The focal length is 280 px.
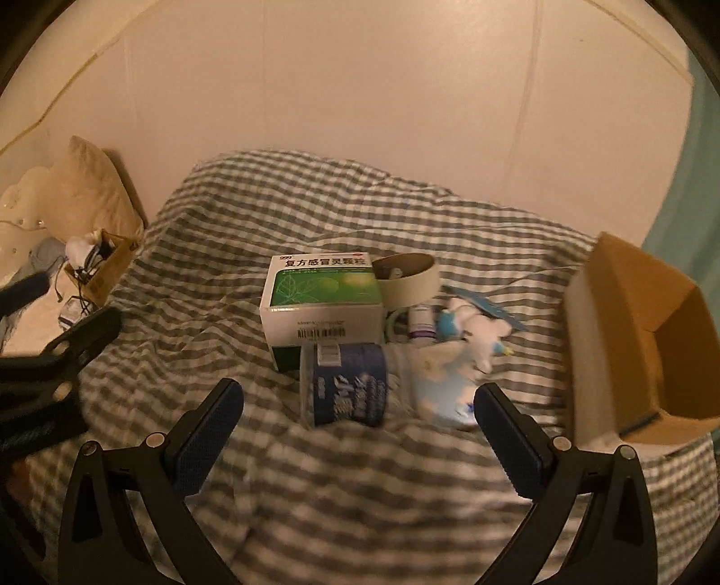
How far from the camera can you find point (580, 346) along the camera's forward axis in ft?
0.628

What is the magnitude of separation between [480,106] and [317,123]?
0.783 ft

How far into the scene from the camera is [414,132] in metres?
0.336

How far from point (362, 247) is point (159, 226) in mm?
289

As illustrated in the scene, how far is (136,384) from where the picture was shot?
162mm

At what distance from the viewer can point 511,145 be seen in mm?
305

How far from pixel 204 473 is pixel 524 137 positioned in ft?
1.498

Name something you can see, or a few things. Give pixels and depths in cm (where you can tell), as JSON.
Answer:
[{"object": "small bottle", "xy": [421, 322], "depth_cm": 25.6}, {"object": "blue-labelled jar", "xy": [347, 385], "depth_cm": 17.0}, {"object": "checked bed cover", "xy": [342, 486], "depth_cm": 13.4}, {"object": "teal curtain", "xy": [693, 189]}, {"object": "open cardboard box", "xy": [639, 342]}, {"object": "pale blue packet", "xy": [443, 387], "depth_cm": 19.6}]

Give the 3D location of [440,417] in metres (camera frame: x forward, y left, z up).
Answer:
(0.184, -0.058, -0.083)

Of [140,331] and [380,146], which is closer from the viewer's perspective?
[140,331]

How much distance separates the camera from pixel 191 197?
314 millimetres

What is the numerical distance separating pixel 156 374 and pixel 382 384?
0.187m

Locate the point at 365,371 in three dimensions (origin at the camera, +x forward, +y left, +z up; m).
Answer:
(0.176, -0.003, -0.044)

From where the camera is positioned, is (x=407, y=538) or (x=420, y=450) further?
(x=420, y=450)

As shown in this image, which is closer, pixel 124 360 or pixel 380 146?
pixel 124 360

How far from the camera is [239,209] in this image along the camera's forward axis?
32.9 centimetres

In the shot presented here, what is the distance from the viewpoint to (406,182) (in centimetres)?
36.7

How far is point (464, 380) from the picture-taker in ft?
0.647
